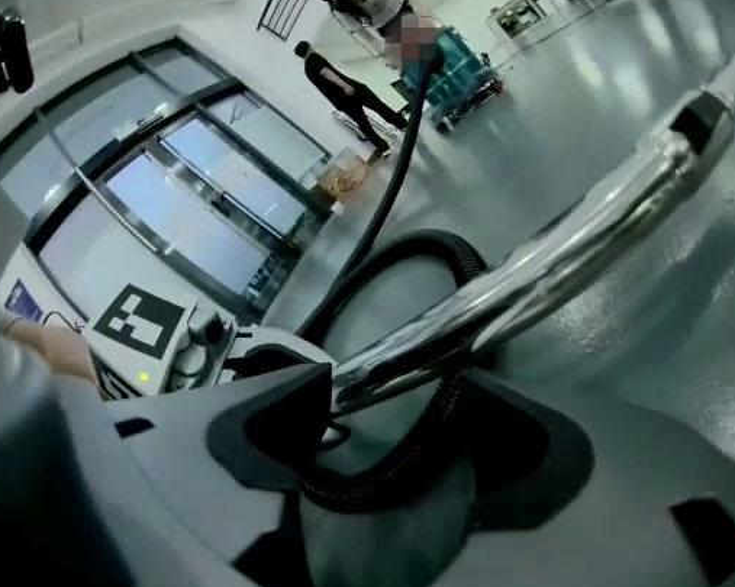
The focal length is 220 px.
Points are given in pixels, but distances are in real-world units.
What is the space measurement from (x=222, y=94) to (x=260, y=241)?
8.111ft

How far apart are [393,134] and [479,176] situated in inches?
154.07

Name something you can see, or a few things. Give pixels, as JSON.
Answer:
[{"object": "wand", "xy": [555, 257]}]

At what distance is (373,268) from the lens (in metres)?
0.488

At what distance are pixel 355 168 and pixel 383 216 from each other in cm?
255.0

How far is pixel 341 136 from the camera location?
2.912 meters

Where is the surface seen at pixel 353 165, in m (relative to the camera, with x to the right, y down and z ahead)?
(-0.228, -1.714, 2.668)

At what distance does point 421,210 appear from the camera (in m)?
0.495

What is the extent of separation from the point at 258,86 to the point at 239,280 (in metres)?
2.992

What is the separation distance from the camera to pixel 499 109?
0.445 metres

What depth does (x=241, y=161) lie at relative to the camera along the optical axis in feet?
7.591

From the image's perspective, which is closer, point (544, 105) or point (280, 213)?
point (544, 105)

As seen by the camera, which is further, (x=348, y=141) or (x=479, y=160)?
(x=348, y=141)

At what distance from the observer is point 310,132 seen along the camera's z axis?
2.836 m

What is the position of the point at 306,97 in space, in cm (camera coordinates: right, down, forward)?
(-106.6, -304.7, 264.8)

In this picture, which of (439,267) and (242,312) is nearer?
(439,267)

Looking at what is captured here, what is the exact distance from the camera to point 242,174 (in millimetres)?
2305

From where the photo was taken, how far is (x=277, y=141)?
2.642 meters
